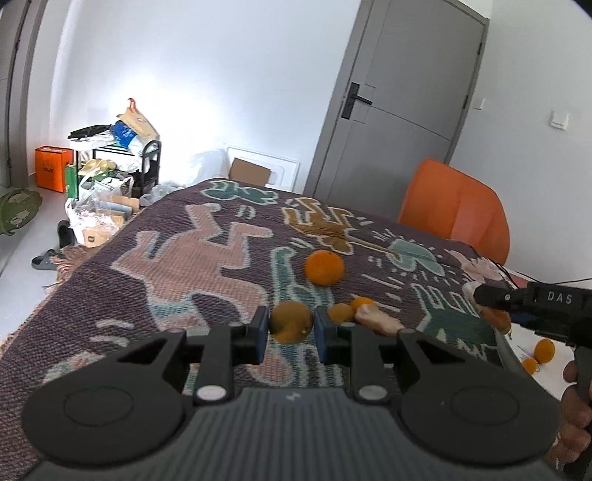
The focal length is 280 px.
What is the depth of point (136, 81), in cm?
137.2
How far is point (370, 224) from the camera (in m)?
0.501
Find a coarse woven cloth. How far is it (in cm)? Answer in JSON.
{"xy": [155, 274], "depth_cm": 23.7}
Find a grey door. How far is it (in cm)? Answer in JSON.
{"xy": [400, 96], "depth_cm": 141.8}
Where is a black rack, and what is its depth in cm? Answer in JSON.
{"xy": [111, 155], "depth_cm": 145.1}
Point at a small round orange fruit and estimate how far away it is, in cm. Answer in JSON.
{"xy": [291, 321], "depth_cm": 13.0}
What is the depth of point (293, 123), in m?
1.540
